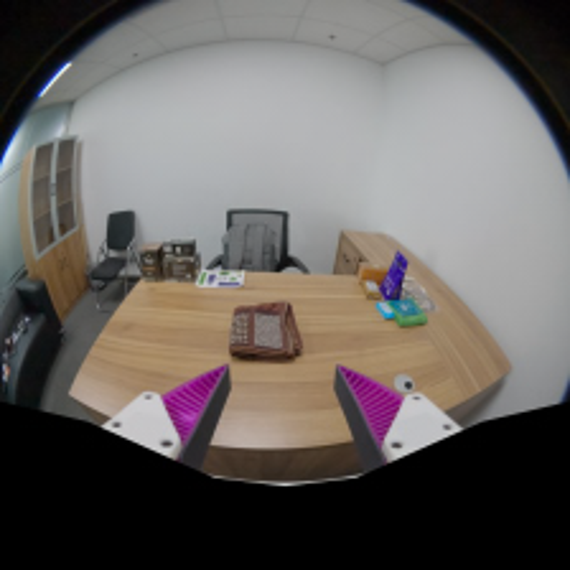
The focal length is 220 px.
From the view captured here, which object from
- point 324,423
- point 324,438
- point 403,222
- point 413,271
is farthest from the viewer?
point 403,222

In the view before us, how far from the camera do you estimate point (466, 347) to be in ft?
2.001

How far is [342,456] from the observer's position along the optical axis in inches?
17.35

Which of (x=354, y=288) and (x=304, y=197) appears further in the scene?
(x=304, y=197)

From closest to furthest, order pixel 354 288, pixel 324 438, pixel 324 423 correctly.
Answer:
pixel 324 438 → pixel 324 423 → pixel 354 288

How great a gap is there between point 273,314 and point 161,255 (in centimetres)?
53.0

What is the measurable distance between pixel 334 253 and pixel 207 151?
5.020 feet

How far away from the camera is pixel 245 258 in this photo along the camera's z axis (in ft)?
4.295

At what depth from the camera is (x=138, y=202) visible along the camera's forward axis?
1658 millimetres

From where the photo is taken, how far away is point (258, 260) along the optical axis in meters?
1.312

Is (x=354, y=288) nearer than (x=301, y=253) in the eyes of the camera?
Yes

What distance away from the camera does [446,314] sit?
79.6cm

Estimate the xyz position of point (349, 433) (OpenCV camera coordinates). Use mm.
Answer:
(139, 323, 385)

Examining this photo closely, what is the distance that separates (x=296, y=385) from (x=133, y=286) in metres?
2.268

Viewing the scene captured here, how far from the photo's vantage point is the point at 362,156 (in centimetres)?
170.9

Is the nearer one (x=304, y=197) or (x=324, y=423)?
(x=324, y=423)

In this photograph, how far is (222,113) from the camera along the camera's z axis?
1.382 m

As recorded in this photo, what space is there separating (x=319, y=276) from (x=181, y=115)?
1.781 m

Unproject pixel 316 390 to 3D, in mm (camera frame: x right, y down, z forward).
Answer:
(76, 256, 490)

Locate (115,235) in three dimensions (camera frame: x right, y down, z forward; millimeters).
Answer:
(-1664, -479, 1666)

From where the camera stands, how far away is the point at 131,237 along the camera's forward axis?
5.617 ft

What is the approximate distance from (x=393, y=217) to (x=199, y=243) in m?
1.750

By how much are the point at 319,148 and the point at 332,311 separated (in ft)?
5.075
